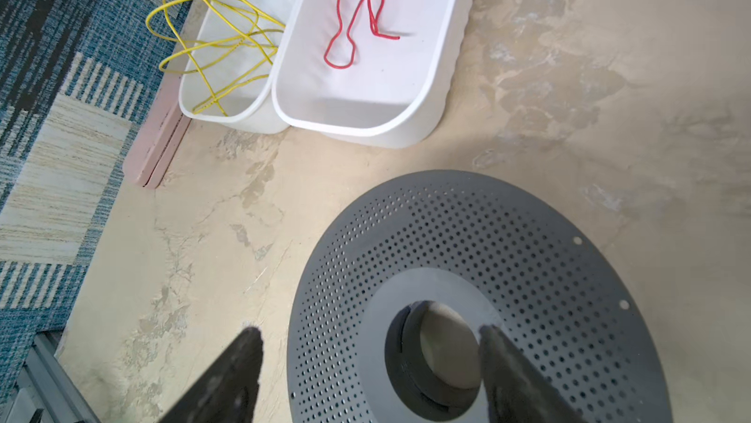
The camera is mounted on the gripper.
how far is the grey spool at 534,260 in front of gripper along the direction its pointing 2.4 inches
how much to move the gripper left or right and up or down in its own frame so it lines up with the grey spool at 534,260 3.3 inches right; 0.9 inches down
